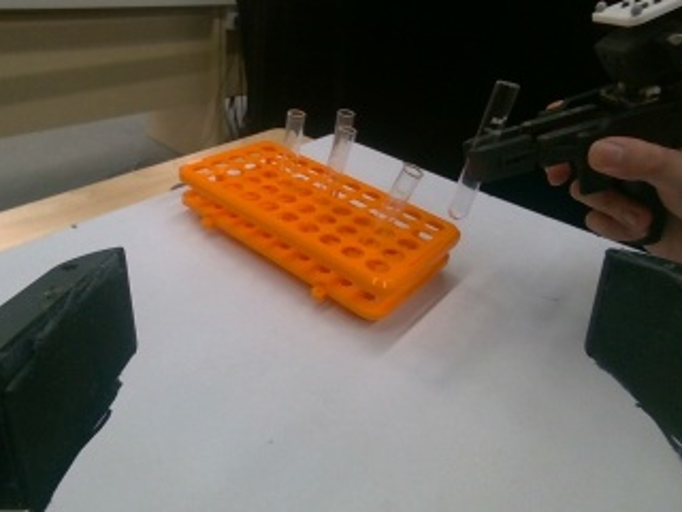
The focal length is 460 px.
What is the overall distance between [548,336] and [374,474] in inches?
7.75

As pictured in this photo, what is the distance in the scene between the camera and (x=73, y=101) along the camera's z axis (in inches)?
55.73

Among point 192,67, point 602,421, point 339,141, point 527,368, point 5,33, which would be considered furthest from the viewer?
point 192,67

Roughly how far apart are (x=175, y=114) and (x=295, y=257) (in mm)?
1849

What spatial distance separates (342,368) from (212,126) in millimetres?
1739

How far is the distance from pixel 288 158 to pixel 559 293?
288 mm

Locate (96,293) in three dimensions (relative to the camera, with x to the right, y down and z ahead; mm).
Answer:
(-40, 6, 73)

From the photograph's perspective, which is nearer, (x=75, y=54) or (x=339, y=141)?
(x=339, y=141)

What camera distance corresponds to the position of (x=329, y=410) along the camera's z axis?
0.950 ft

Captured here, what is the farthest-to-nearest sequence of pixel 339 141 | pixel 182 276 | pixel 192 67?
1. pixel 192 67
2. pixel 339 141
3. pixel 182 276

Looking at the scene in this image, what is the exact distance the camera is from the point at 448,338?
1.184 feet

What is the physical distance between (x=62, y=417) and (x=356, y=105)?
1.399m

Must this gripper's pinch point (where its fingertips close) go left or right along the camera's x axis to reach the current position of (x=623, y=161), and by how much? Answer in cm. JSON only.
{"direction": "right", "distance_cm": 16.3}

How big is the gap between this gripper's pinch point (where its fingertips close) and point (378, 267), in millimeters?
240

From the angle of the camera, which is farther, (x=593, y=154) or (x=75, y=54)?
(x=75, y=54)

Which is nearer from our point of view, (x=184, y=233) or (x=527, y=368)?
(x=527, y=368)

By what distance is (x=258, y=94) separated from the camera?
4.797 ft

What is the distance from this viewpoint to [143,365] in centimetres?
29.5

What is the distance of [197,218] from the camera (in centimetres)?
44.9

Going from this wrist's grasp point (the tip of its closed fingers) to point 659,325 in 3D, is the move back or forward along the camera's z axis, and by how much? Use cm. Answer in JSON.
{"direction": "back", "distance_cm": 3.1}

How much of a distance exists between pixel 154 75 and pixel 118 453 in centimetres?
163.0

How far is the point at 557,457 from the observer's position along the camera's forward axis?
0.940ft

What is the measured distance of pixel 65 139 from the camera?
2060 millimetres

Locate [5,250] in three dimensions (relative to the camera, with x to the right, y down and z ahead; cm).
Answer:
(-28.2, -0.5, 36.8)

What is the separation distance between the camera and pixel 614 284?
3.51 inches

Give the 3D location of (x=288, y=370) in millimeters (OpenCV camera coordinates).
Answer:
(-36, 77, 311)

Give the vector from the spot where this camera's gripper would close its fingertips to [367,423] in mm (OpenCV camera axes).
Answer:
(13, 101, 174)
